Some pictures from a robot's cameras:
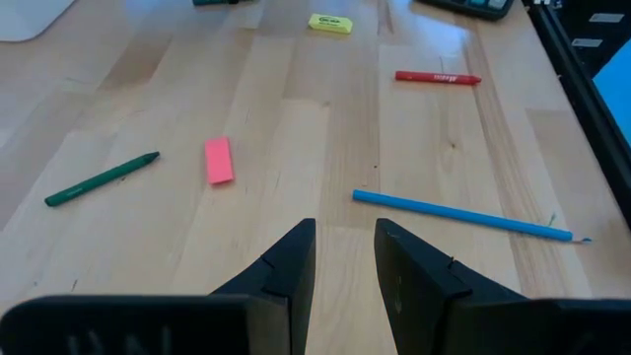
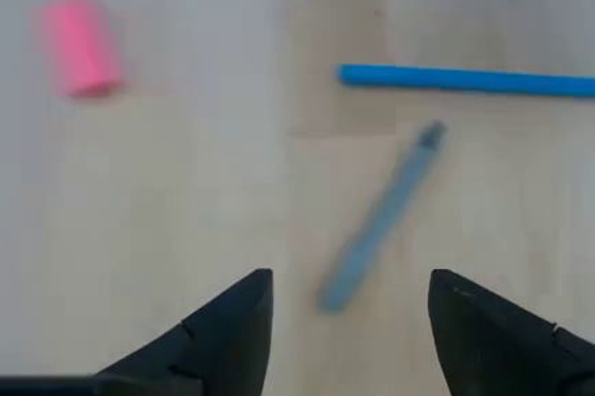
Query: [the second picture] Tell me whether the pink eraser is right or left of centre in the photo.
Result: Left.
